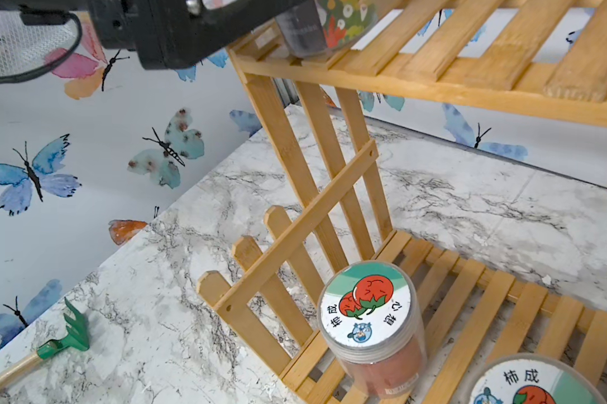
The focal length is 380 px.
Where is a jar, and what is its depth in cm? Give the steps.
Pixel: (368, 306)
Edges: (324, 337), (422, 322)
Size in pixels = √((422 − 324)² + (337 − 322)²) = 99 px
Actual size ≈ 7.8 cm
Distance = focal length × actual size ÷ size in pixels = 380 × 7.8 ÷ 99 = 29.9 cm
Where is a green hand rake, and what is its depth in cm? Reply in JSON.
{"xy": [74, 338], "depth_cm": 49.9}
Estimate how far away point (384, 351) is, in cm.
28.2
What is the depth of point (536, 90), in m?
0.136
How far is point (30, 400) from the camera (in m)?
0.480
